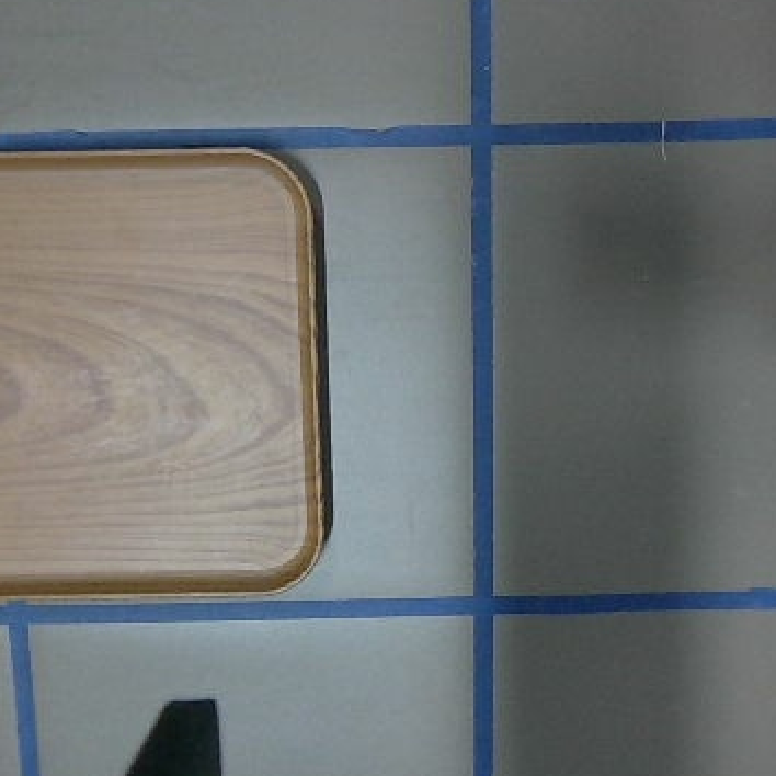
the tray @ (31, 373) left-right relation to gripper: left
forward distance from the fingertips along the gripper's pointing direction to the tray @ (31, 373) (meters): 0.348
